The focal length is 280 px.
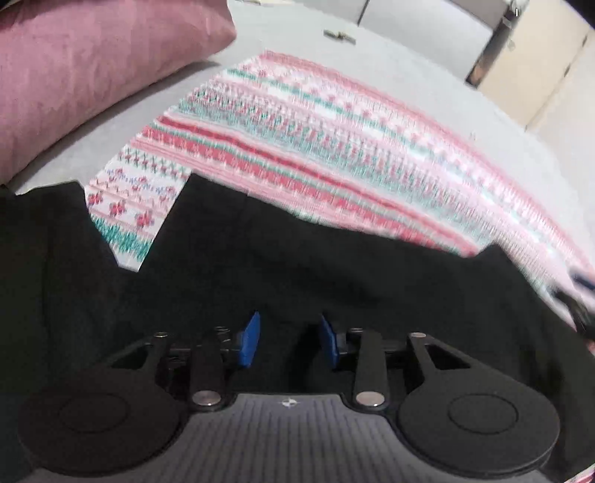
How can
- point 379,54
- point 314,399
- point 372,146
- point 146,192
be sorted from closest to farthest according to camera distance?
point 314,399 < point 146,192 < point 372,146 < point 379,54

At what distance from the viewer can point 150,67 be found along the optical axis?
23.5 cm

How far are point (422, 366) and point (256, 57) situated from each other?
54.4 centimetres

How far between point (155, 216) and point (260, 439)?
8.01 inches

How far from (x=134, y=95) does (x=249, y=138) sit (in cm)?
18.7

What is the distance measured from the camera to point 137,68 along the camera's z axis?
8.69 inches

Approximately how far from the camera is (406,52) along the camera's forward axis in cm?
87.3

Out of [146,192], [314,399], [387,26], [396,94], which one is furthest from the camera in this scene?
[387,26]

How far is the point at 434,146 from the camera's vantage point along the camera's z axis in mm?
399

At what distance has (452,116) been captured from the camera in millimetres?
543

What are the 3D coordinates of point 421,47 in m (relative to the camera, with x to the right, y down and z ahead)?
(0.930, -1.447, 1.371)

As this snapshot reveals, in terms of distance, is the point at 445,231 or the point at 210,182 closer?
the point at 210,182

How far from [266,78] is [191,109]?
0.16 meters

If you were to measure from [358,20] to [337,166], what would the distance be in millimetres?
1957

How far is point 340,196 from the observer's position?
0.27m

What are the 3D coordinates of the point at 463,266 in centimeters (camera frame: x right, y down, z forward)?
(19.2, 1.4, 26.0)

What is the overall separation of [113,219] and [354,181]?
0.24 meters

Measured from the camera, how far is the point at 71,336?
12.7cm

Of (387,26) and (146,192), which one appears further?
(387,26)

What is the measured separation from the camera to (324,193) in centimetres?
27.0

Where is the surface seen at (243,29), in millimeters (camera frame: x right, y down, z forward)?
(-115, -569, 526)

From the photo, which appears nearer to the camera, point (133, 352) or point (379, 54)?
point (133, 352)

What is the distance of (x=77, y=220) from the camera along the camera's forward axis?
0.525 ft
